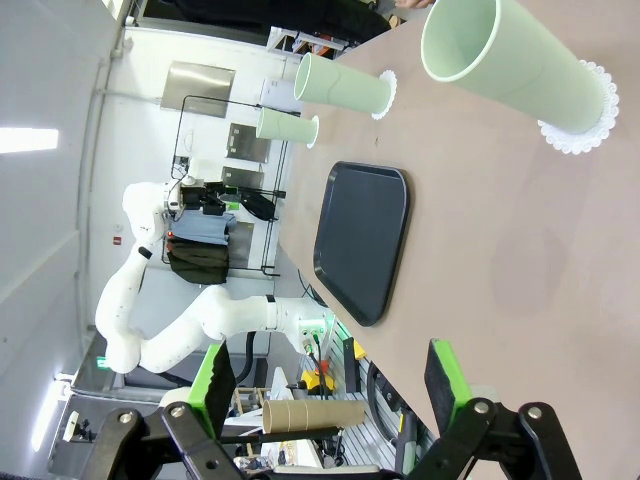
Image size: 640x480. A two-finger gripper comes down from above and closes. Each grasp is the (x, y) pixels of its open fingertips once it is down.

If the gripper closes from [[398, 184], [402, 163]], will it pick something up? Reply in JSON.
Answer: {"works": true}

